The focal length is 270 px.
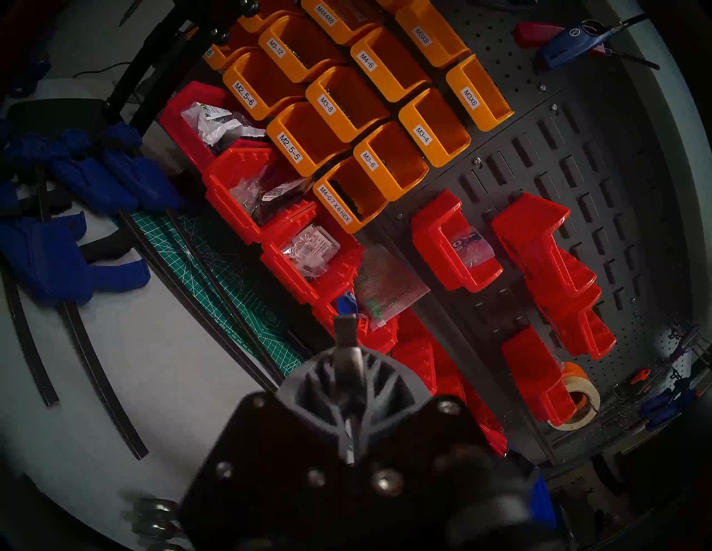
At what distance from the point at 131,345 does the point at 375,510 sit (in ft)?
0.939

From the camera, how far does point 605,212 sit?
0.404 m

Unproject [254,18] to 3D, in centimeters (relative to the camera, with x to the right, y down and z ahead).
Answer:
(-13.7, -35.2, 30.0)

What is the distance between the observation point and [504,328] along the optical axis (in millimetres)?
517

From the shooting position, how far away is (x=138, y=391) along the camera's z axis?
0.700ft

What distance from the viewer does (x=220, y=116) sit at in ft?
1.089

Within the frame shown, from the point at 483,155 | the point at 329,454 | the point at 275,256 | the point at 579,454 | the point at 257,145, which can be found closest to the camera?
the point at 329,454

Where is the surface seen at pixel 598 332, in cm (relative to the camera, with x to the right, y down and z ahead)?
(37.2, 8.7, 35.9)

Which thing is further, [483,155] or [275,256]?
[483,155]

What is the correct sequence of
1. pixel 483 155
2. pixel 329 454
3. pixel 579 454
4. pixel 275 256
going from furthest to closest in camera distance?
pixel 579 454
pixel 483 155
pixel 275 256
pixel 329 454

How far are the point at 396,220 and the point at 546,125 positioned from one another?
284 mm

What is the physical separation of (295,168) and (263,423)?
1.192ft

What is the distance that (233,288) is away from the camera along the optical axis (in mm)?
389

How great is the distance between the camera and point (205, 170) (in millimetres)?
290

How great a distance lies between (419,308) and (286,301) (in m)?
0.254

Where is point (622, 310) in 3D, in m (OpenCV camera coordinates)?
(0.554, 0.072, 0.466)

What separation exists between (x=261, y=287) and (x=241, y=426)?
39.0cm

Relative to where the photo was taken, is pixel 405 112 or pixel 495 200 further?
pixel 495 200

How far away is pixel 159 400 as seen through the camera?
0.225m

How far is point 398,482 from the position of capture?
53 millimetres

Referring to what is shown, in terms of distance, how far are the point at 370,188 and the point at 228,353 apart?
31.6cm

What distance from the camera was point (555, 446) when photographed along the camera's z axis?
0.608 meters

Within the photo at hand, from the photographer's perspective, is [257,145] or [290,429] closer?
[290,429]
